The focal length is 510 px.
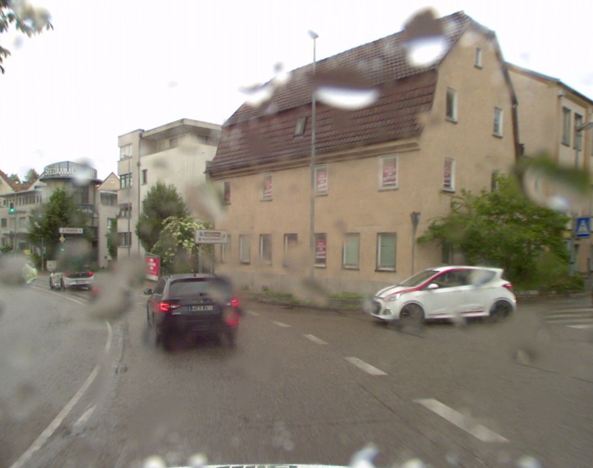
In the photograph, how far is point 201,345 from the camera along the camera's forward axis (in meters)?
9.59

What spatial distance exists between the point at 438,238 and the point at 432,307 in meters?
7.72

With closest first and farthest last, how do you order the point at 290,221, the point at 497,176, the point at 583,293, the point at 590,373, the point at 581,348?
the point at 590,373
the point at 581,348
the point at 583,293
the point at 497,176
the point at 290,221

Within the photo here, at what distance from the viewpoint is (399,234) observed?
20.3 meters

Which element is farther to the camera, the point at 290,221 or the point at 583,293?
the point at 290,221

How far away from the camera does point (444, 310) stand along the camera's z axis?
13.5 m

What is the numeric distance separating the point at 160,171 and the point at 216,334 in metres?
39.2

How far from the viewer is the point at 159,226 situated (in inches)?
1555

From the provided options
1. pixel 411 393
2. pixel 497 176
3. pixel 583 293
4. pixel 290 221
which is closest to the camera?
pixel 411 393

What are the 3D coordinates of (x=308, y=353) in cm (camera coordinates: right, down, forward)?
(20, 213, 916)

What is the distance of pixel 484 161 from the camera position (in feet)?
75.8

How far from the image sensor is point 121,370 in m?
7.81

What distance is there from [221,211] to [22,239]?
160 feet

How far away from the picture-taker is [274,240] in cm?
2539

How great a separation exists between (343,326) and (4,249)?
78.3 metres

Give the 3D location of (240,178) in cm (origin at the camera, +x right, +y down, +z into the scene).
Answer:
(-304, -286, 2732)

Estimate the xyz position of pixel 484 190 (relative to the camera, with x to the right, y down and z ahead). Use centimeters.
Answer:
(694, -155, 2013)

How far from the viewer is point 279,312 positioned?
16.7m

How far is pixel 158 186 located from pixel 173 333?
33.0 meters

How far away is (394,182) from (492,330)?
379 inches

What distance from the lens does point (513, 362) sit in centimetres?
847

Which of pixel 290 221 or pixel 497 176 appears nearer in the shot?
pixel 497 176

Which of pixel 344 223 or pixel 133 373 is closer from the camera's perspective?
pixel 133 373
